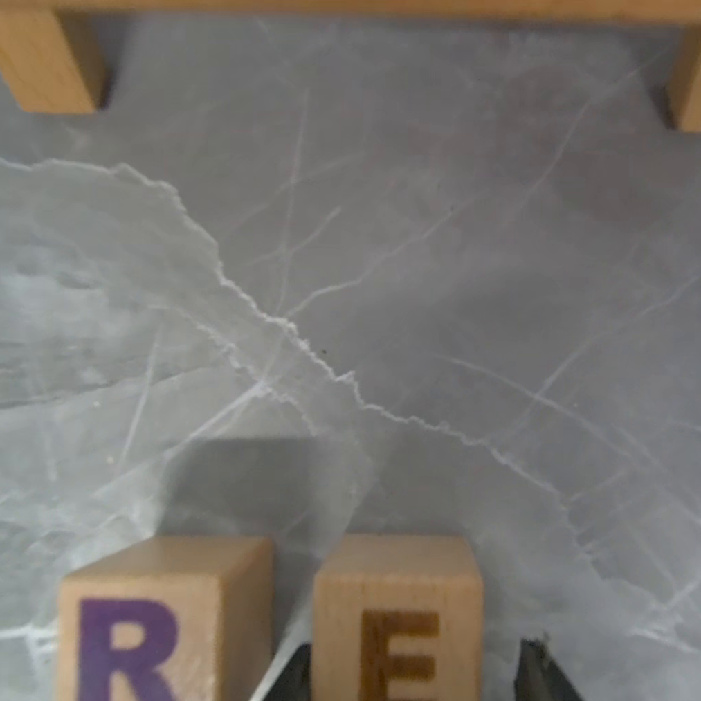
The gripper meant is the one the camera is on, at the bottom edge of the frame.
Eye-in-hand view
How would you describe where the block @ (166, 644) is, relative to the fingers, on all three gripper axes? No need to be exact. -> left by 4 cm, up by 2 cm, back by 1 cm
